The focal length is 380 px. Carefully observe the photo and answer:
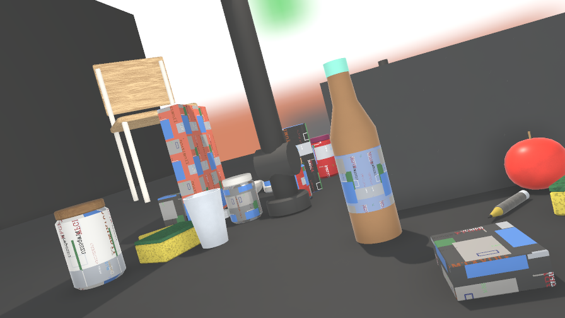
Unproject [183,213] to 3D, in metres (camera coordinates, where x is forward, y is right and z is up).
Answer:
(0.984, -0.255, -0.141)

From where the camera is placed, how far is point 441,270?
351mm

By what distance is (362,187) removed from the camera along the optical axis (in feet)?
1.53

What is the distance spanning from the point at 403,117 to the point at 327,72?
0.16 meters

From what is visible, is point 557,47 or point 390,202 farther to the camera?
point 557,47

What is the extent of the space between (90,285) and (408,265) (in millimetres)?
497

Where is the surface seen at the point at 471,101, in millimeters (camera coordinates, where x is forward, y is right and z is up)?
(553, 274, 84)

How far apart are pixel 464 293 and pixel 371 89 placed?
35.1cm

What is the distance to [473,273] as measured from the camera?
0.29 metres

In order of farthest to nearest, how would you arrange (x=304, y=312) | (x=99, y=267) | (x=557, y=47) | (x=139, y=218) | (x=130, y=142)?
(x=130, y=142) > (x=139, y=218) > (x=99, y=267) > (x=557, y=47) > (x=304, y=312)

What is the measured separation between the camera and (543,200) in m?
0.46

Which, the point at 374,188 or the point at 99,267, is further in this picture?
the point at 99,267

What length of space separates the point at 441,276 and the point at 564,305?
98mm

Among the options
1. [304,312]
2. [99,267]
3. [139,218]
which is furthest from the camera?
[139,218]

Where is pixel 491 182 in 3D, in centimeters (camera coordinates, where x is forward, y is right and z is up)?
(56.0, 30.7, -3.4)

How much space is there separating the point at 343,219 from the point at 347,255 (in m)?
0.17

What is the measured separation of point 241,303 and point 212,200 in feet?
0.93

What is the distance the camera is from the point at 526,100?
54.0 centimetres

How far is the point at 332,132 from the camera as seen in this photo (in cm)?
48.0

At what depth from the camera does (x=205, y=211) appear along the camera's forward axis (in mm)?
657

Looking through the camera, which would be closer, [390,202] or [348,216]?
[390,202]

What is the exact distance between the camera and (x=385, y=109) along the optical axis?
22.62 inches

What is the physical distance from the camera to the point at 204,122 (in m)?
1.09
